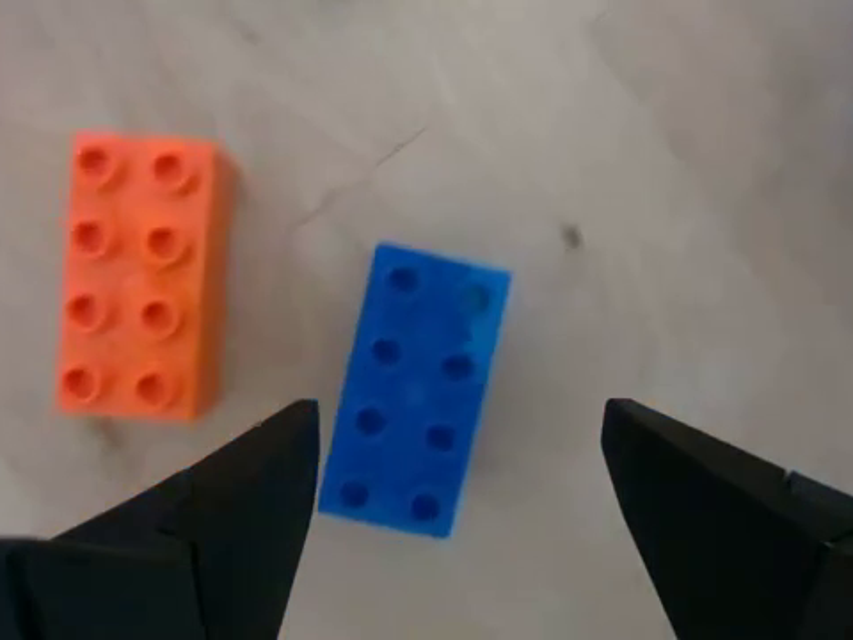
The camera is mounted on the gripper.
- Which half of the frame is the worse place to drop a tool that must not touch the orange block at pixel (141, 276), right or left?
= left
- If I crop a thin strip at a time from the left side, which of the blue block at pixel (418, 386) or the orange block at pixel (141, 276) stays in the picture longer?
= the blue block
